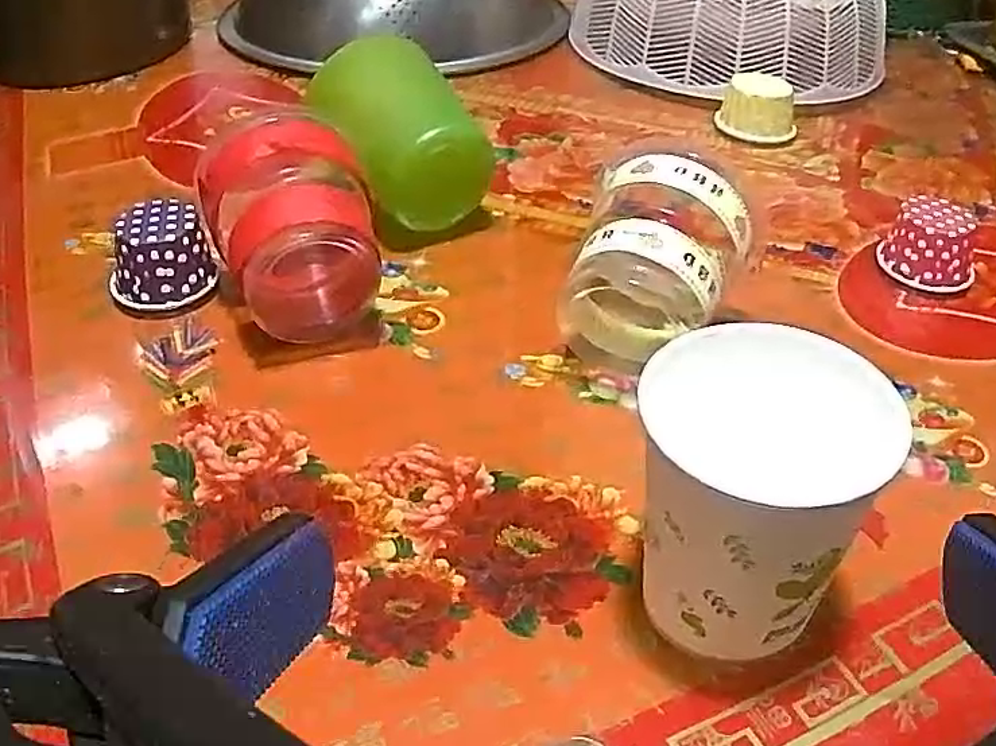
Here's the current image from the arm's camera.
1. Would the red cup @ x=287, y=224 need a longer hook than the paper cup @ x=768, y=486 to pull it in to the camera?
yes
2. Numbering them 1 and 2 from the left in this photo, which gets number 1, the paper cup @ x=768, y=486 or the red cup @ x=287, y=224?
the red cup
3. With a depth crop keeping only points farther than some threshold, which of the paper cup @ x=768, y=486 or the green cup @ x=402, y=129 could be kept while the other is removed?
the green cup
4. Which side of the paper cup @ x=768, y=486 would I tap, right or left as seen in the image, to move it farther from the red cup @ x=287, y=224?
left
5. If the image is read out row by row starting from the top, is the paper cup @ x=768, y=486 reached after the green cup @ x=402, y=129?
yes
